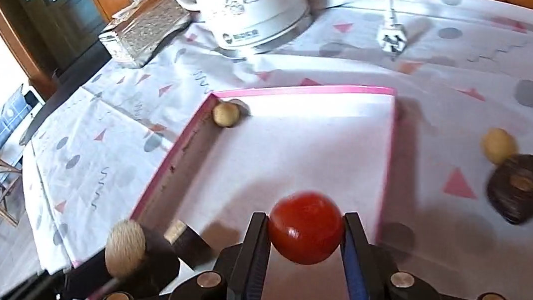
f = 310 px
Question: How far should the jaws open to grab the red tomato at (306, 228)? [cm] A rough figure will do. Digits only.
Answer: 3

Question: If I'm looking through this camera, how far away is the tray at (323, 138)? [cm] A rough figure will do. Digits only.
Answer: 26

